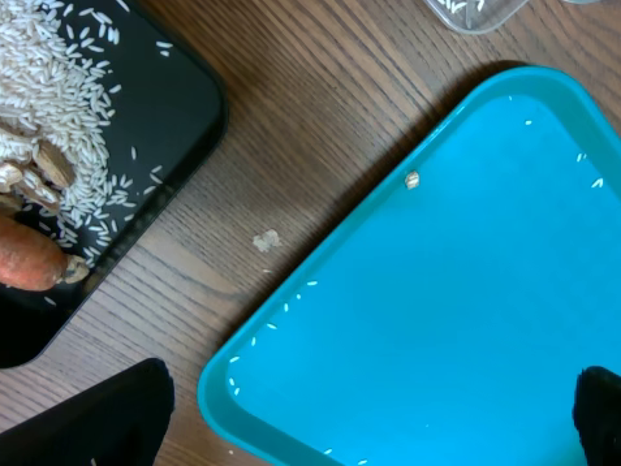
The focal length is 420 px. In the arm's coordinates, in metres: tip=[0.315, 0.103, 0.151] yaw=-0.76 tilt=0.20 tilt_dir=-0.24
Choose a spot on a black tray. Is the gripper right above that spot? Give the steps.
Black tray: at (169, 120)
Spot straight below the gripper: (325, 195)
Gap right in the picture ≈ -0.077 m
Gap up in the picture ≈ 0.042 m
Picture right, in the arm's axes = (cos(yaw), sin(yaw)) = (cos(-0.76), sin(-0.76)) = (0.725, -0.689)
Picture up, in the arm's axes = (-sin(yaw), cos(yaw)) = (0.689, 0.725)
Move = gap right · picture right + gap up · picture up = -0.077 · (0.725, -0.689) + 0.042 · (0.689, 0.725) = (-0.027, 0.084) m
Target = tip + move = (0.315, 0.103) + (-0.027, 0.084) = (0.288, 0.187) m
Length of the move = √((-0.027)² + 0.084²) = 0.088 m
Lined up (within 0.02 m)? 0.088 ≥ 0.02, so no
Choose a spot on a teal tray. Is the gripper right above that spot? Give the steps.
Teal tray: at (510, 275)
Spot straight below the gripper: (325, 195)
Gap right in the picture ≈ 0.119 m
Gap up in the picture ≈ -0.058 m
Picture right, in the arm's axes = (cos(yaw), sin(yaw)) = (cos(-0.76), sin(-0.76)) = (0.725, -0.689)
Picture up, in the arm's axes = (-sin(yaw), cos(yaw)) = (0.689, 0.725)
Move = gap right · picture right + gap up · picture up = 0.119 · (0.725, -0.689) + (-0.058) · (0.689, 0.725) = (0.046, -0.124) m
Target = tip + move = (0.315, 0.103) + (0.046, -0.124) = (0.361, -0.021) m
Length of the move = √(0.046² + (-0.124)²) = 0.132 m
Lined up (within 0.02 m)? 0.132 ≥ 0.02, so no
